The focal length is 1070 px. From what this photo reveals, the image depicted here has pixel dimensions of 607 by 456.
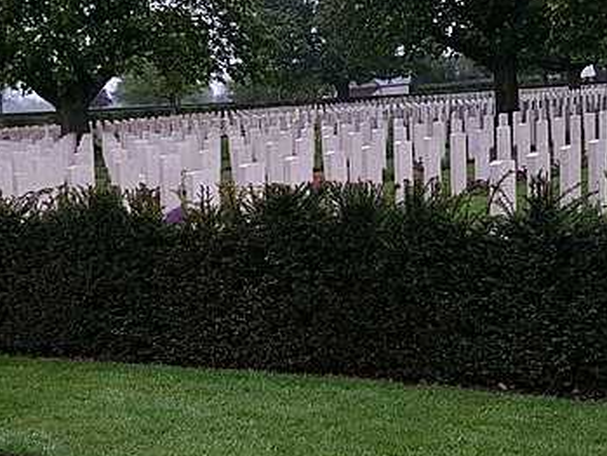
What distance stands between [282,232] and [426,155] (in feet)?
19.5

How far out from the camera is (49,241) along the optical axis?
732 cm

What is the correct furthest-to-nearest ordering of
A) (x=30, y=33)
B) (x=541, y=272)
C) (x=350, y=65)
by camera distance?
(x=350, y=65) > (x=30, y=33) > (x=541, y=272)

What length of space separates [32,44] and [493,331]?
52.9ft

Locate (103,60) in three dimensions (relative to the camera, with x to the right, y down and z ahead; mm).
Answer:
(-4115, -3454, 21852)

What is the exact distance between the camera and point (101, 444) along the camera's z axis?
5382 millimetres

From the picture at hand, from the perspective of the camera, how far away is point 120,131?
2051 centimetres

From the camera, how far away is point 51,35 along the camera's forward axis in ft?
68.0

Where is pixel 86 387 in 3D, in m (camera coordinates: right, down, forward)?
(-1.33, 0.97, 6.52)

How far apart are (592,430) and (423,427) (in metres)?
0.83

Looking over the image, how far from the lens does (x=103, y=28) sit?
69.4 feet

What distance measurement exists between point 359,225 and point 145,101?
5622cm

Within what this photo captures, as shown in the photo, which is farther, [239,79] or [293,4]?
[293,4]

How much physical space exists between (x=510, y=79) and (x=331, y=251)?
1981cm

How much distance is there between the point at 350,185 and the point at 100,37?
15555mm

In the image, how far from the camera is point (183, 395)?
20.6ft

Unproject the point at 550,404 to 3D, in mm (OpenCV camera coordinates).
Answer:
(1338, 957, 5896)

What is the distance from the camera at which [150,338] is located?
715cm

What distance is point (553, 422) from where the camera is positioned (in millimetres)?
5577

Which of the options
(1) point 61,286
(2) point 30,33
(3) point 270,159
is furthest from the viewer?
(2) point 30,33

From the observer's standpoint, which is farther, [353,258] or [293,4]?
[293,4]

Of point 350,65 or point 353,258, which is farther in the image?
point 350,65

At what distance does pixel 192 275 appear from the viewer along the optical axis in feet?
22.8
